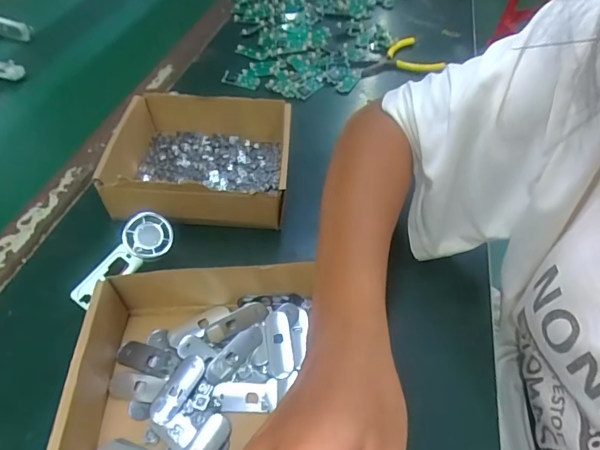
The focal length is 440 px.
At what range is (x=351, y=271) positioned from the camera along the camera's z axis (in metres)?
0.267

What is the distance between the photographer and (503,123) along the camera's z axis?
290 mm

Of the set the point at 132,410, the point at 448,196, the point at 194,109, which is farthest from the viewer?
the point at 194,109

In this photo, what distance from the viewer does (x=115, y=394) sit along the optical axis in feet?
0.992

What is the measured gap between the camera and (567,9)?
0.247 metres

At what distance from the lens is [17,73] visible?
57.3 centimetres

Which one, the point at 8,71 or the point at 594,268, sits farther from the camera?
the point at 8,71

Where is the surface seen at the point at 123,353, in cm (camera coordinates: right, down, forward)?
(-13.0, 9.4, 32.1)

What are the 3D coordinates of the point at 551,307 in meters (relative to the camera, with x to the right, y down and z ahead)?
(0.159, 0.052, 0.275)

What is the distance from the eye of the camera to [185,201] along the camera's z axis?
38.0 centimetres

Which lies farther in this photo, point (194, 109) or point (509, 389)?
point (194, 109)

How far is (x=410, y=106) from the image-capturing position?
0.338m

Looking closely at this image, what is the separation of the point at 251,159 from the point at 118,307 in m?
0.213

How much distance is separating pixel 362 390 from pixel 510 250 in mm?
202

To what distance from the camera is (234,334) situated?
329mm

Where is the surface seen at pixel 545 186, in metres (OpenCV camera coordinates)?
(0.157, -0.025, 0.279)

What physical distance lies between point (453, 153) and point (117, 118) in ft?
1.273

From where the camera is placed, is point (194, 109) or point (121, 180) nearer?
point (121, 180)

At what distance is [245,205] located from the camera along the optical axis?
0.379m

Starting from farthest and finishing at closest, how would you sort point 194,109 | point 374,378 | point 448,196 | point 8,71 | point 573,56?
1. point 8,71
2. point 194,109
3. point 448,196
4. point 573,56
5. point 374,378

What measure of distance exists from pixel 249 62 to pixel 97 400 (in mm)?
477

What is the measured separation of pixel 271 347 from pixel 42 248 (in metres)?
0.230

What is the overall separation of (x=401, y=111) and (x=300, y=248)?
0.162 meters
